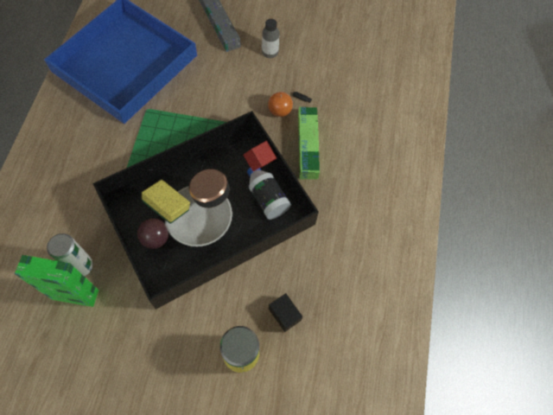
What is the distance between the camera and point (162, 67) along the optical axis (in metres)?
1.355

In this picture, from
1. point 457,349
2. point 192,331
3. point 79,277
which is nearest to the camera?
point 79,277

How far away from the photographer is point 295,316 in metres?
1.058

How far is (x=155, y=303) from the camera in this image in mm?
1059

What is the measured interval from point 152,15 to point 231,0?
0.235m

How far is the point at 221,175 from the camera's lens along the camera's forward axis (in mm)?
1126

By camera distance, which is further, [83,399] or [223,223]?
[223,223]

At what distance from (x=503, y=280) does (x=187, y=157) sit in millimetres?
1231

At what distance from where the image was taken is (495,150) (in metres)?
2.043

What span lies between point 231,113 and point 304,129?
19.7 cm

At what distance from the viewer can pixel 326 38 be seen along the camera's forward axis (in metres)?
1.418

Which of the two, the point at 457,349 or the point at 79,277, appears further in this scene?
the point at 457,349

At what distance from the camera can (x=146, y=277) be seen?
3.683 feet

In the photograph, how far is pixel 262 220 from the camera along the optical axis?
118.6cm

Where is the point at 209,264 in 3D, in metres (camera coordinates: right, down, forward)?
(-0.148, 0.127, 1.139)

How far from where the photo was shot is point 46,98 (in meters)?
1.308

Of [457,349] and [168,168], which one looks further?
[457,349]

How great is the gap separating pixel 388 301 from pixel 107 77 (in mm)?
896

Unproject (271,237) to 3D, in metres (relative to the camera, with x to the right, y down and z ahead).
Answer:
(-0.010, 0.063, 1.099)

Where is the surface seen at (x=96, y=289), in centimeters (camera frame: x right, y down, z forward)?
(-38.2, 17.3, 109.3)

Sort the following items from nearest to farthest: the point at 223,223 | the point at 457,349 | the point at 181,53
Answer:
the point at 223,223, the point at 181,53, the point at 457,349

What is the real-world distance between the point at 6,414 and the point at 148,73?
0.847 m

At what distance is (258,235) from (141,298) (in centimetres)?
29.0
